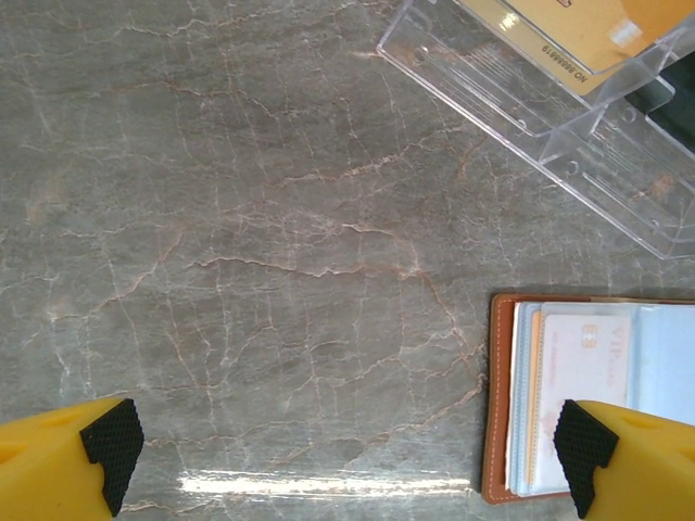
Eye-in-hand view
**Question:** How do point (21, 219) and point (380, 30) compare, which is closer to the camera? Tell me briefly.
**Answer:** Point (21, 219), by the look of it.

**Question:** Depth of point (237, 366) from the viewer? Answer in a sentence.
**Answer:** The depth is 7.3 inches.

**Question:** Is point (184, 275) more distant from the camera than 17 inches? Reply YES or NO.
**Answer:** NO

